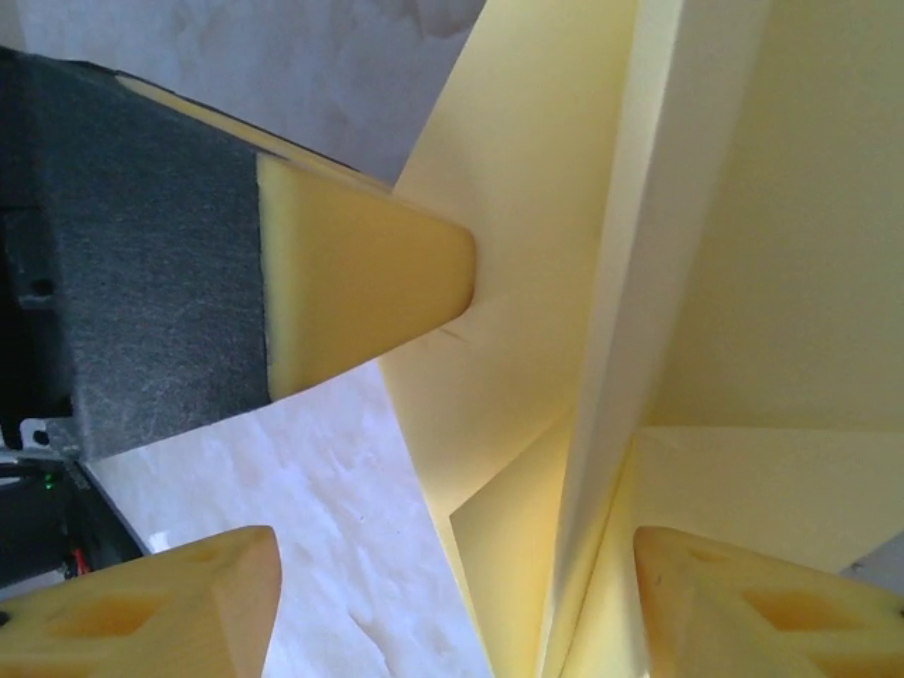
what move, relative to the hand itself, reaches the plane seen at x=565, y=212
From the current fingertip position, the plane seen at x=565, y=212 is reached by moving 2.3 centimetres right, 4.7 centimetres up and 4.9 centimetres forward.
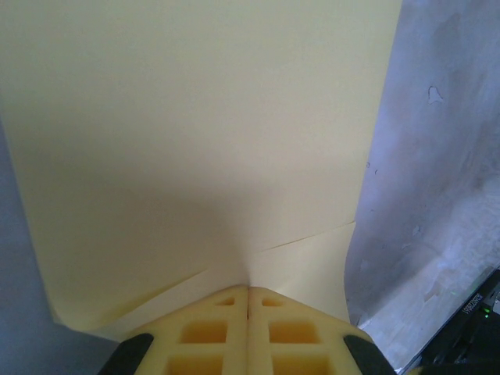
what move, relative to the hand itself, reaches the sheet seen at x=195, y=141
From the current fingertip position, the sheet seen at x=195, y=141 is reached by moving 1.2 centimetres left, 5.2 centimetres up and 0.3 centimetres back.
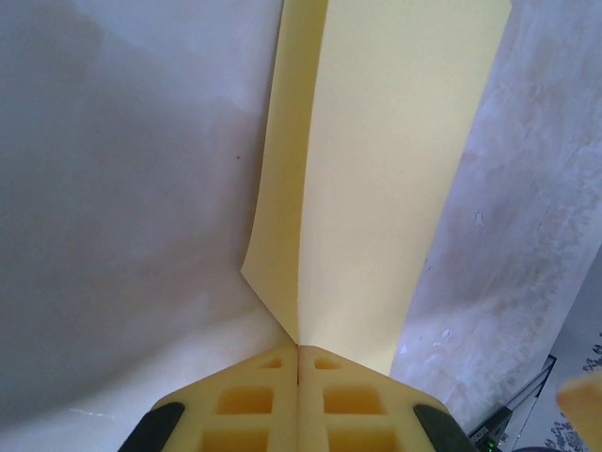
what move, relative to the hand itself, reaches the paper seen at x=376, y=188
From the current fingertip position, the paper seen at x=376, y=188 is reached by moving 2.6 centimetres right, 2.9 centimetres up and 4.9 centimetres forward.
